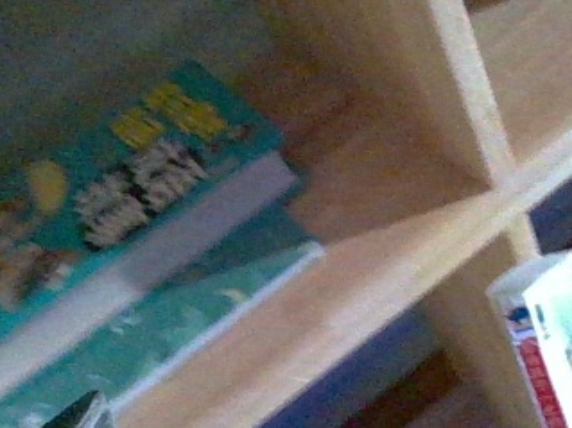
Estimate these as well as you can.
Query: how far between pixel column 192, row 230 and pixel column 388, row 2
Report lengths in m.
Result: 0.179 m
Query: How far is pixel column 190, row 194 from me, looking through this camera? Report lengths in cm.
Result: 43.2 cm
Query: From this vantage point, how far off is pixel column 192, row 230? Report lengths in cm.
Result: 44.1 cm
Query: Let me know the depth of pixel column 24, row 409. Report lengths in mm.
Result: 429 mm
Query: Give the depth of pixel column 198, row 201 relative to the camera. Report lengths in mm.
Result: 433 mm
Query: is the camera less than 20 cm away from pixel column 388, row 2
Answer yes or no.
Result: no
